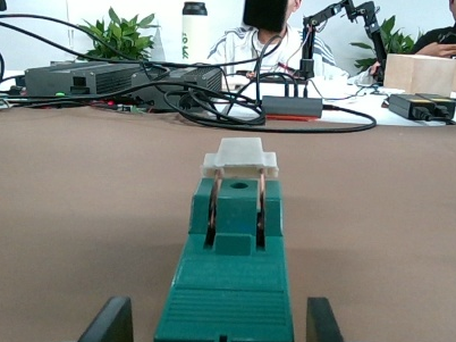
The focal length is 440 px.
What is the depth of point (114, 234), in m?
0.27
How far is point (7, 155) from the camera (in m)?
0.42
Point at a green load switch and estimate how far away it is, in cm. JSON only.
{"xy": [226, 317], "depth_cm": 14.2}
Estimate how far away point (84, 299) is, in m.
0.20
